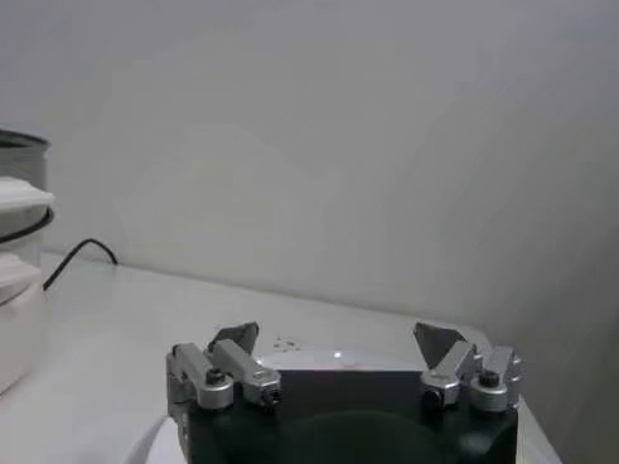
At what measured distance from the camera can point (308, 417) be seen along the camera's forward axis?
0.137 m

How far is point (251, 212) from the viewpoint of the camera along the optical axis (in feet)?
2.224

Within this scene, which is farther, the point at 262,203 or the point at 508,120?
the point at 262,203

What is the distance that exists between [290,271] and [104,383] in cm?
33.5

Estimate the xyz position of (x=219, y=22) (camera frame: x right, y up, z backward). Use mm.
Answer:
(-134, 314, -630)

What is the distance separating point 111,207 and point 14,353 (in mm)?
377

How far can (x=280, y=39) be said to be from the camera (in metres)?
0.620

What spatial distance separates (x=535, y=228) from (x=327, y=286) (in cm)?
33.0

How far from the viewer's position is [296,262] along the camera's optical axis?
0.683 meters

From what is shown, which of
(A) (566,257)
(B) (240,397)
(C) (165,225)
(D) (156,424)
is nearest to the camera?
(B) (240,397)

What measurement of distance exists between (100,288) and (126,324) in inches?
5.00

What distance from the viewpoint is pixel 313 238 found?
0.671m

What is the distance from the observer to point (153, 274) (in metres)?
0.704

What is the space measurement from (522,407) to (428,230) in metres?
0.274

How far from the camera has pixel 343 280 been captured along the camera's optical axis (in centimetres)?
67.8

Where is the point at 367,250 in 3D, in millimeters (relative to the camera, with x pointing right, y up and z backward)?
(92, -29, -662)

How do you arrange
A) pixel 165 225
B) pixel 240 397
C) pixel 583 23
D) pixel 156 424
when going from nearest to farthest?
pixel 240 397 < pixel 156 424 < pixel 583 23 < pixel 165 225

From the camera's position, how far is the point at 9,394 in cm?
38.3

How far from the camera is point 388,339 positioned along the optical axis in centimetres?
58.2

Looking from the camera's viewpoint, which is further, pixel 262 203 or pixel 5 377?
pixel 262 203

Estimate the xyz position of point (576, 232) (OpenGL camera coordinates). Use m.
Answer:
(0.398, -0.001, -0.609)

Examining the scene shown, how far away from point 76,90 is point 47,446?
22.18 inches
